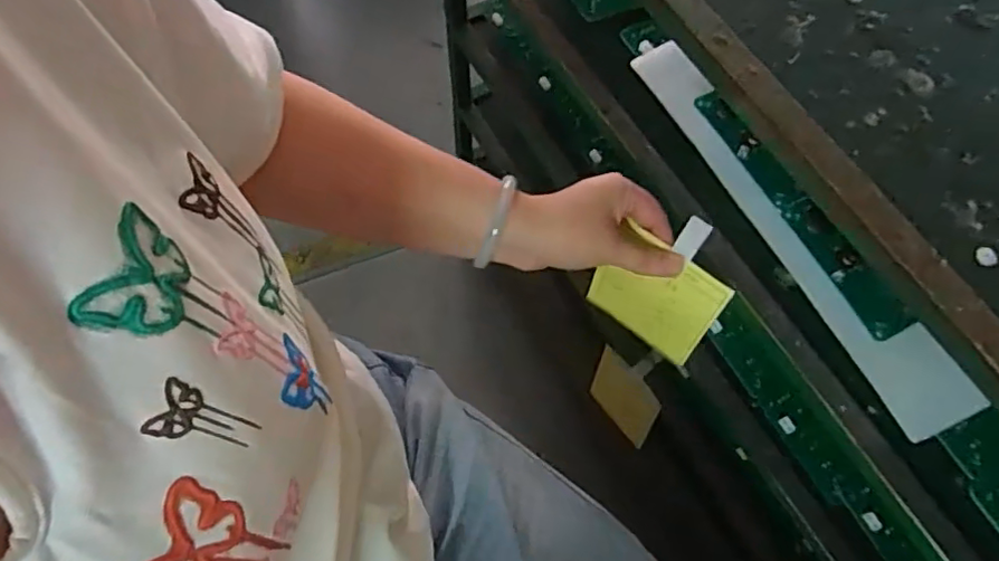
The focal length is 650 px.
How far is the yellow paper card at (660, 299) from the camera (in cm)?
49.6
